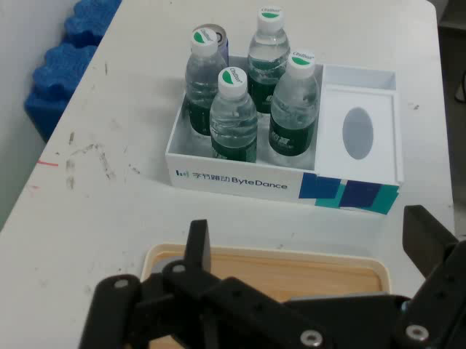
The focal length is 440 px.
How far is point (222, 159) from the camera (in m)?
0.553
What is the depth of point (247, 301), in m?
0.110
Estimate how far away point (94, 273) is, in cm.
55.8
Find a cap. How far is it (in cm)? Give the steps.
Location: (231, 78)
Edge pixels: (233, 67), (233, 97)
Size in pixels = 97 − 67 = 30 px
Actual size ≈ 3.4 cm
Depth = focal length × actual size ÷ size in pixels = 440 × 3.4 ÷ 30 = 49.9 cm
